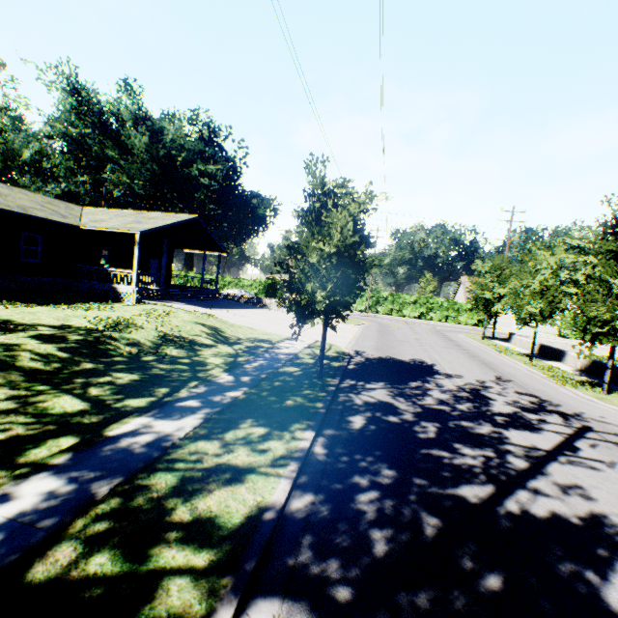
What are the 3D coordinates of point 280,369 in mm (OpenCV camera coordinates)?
(-951, 2016, 10320)

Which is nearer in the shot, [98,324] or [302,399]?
[302,399]

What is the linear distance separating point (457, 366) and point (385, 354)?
3295mm

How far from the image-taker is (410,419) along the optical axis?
299 inches

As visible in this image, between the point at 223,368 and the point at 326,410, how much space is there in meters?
4.13

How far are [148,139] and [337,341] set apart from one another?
60.4m

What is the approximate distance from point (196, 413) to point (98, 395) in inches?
94.7

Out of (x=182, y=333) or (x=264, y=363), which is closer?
(x=264, y=363)

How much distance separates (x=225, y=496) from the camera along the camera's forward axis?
4055mm

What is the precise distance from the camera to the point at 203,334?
13602 millimetres

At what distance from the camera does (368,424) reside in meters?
7.06

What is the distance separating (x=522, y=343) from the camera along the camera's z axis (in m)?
24.1

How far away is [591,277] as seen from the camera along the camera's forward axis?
1211cm

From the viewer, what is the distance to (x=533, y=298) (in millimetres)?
17047

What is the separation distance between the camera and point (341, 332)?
21.1 meters

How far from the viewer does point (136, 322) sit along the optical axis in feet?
41.4

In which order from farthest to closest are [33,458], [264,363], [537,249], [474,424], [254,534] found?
[537,249] > [264,363] > [474,424] > [33,458] > [254,534]

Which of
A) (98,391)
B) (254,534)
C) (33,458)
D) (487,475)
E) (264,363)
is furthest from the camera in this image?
(264,363)

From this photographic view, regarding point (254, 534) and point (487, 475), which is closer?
point (254, 534)

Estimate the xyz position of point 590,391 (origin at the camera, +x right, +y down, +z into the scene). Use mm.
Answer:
(11109, 3258, 12195)

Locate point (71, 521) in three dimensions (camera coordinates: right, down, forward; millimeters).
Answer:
(-2607, 2342, 3398)

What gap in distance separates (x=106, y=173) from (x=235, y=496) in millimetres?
88126

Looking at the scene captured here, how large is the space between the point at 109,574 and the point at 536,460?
7.29m
